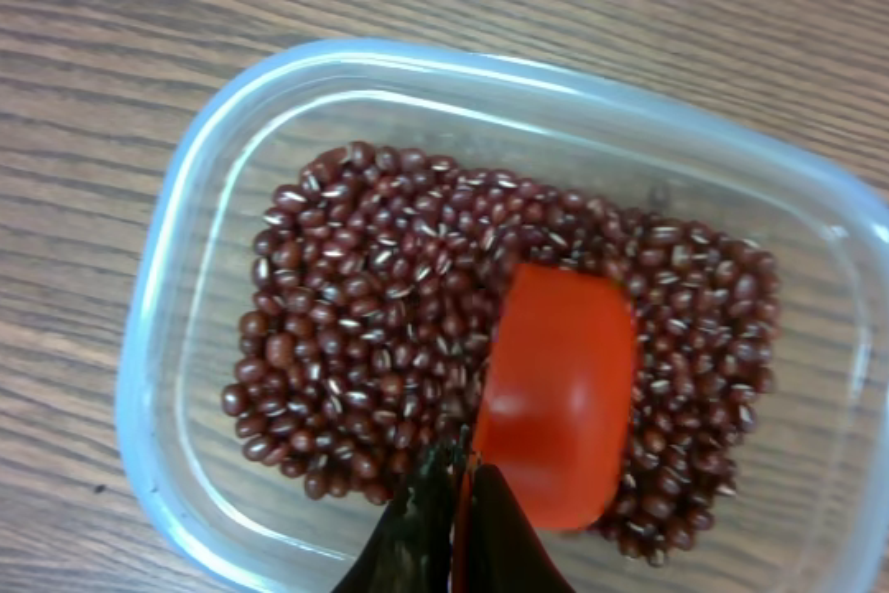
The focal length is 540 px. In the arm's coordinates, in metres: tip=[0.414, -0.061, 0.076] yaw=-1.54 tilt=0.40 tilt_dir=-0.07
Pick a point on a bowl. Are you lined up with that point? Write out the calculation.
Bowl: pixel (573, 129)
Where the gripper would land: (461, 418)
Error right in the image ≈ 0.038 m
Error up in the image ≈ 0.086 m
Image right, in the arm's axes = (cos(yaw), sin(yaw)) = (cos(-1.54), sin(-1.54)) = (0.031, -1.000)
Image up, in the arm's axes = (-sin(yaw), cos(yaw)) = (1.000, 0.031)
Move = error right × image right + error up × image up = 0.038 × (0.031, -1.000) + 0.086 × (1.000, 0.031) = (0.087, -0.035) m
Goal = tip + move = (0.414, -0.061) + (0.087, -0.035) = (0.501, -0.096) m
Length of the move = √(0.087² + (-0.035)²) = 0.094 m
Lined up (within 0.02 m)? 0.094 ≥ 0.02, so no
